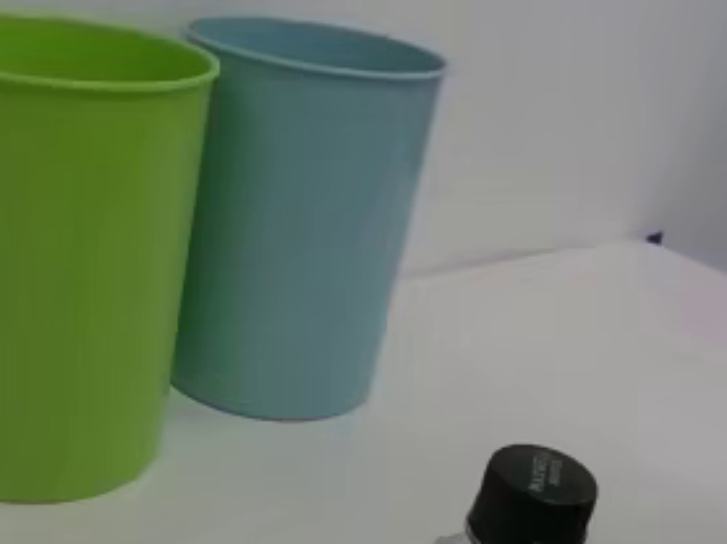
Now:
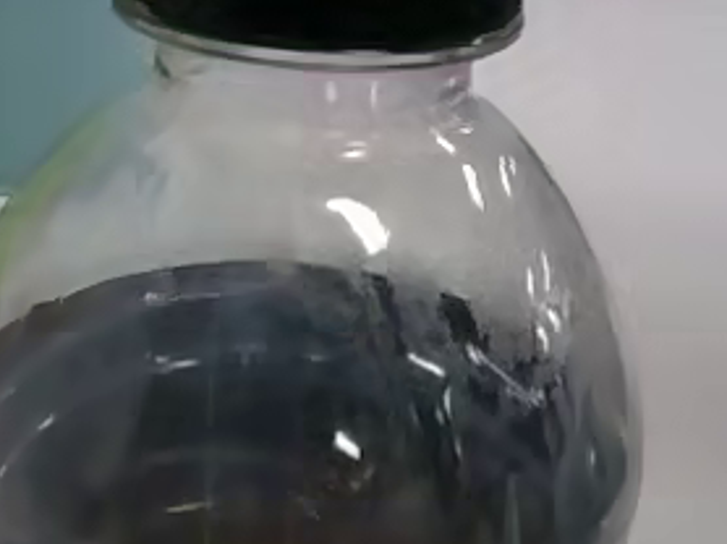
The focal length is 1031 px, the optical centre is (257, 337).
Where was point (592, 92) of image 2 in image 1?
[694, 403]
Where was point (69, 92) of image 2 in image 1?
[326, 368]
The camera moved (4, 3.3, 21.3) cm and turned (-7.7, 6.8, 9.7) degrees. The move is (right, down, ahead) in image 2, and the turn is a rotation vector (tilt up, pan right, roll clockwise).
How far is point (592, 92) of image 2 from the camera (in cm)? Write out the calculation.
Match in image 1: (694, 403)
Lens distortion: small
With the camera's turn undone = (694, 403) rotated by (7.7, -6.8, -9.7) degrees = (551, 203)
Disparity in y = 203 - 92 = 111 px
Pixels from centre = 203 - 337 = -134 px
Depth = (focal length · move down - pixels from centre · move ahead) / disparity = (1031 · 3.3 - (-134) · 21.3) / 111 = (3402.3 - (-2854.2)) / 111 = 6256.5 / 111 = 56.4 cm
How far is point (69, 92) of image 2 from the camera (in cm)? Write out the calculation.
Match in image 1: (326, 368)
Lens distortion: small
With the camera's turn undone = (326, 368) rotated by (7.7, -6.8, -9.7) degrees = (196, 228)
Disparity in y = 228 - 92 = 136 px
Pixels from centre = 228 - 337 = -109 px
Depth = (focal length · move down - pixels from centre · move ahead) / disparity = (1031 · 3.3 - (-109) · 21.3) / 136 = (3402.3 - (-2321.7)) / 136 = 5724 / 136 = 42.1 cm
